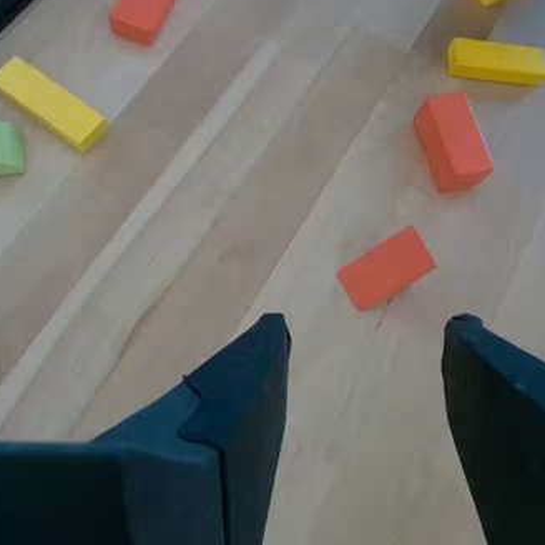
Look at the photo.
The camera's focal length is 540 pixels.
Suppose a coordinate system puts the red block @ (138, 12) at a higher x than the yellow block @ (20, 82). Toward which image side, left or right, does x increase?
Right.
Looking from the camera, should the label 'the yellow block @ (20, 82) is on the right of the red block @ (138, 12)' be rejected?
Yes.
